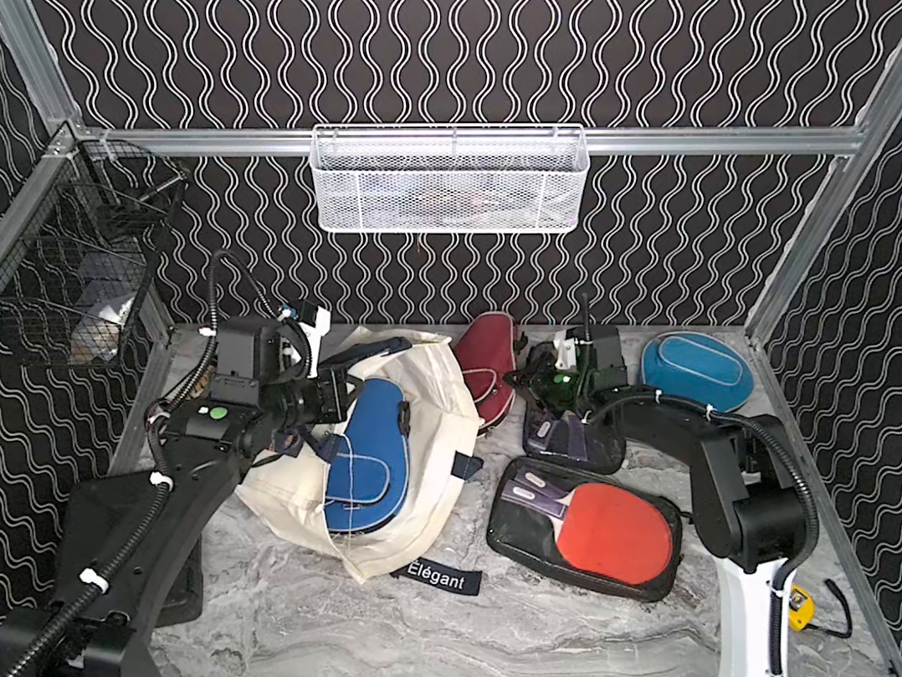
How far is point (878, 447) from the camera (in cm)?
92.6
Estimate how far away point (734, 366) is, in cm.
112.3
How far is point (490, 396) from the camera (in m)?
0.99
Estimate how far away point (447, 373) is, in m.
0.91
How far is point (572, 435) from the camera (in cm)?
105.3
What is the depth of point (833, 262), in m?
1.06
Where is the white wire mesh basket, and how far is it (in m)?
(447, 178), 1.298 m
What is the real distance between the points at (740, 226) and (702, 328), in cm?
24.3
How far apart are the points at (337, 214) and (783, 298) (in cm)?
84.5
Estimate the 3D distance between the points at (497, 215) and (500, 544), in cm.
48.3
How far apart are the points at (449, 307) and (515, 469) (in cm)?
38.6
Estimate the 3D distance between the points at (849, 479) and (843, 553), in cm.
12.0
